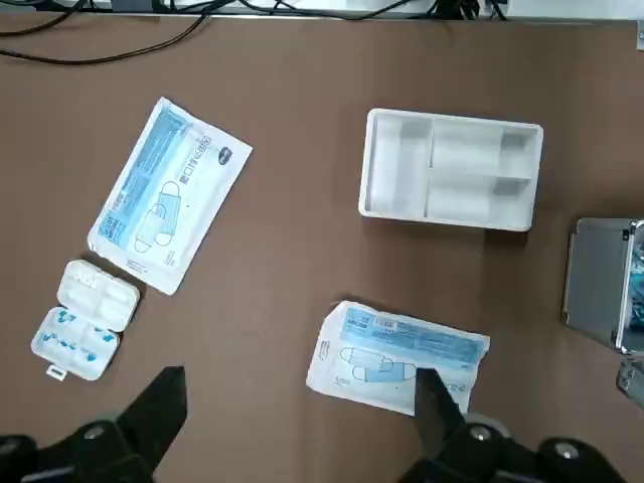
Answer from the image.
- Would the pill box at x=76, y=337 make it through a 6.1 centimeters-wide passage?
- no
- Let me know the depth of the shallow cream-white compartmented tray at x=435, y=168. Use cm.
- Somewhere near 55.2 centimeters.
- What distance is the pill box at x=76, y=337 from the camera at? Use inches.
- That's 22.5 inches.
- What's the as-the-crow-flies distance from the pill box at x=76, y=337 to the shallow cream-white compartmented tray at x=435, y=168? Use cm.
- I get 57.7 centimeters.
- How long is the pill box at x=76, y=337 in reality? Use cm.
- I'd put the pill box at x=76, y=337 at 17.4 centimeters.
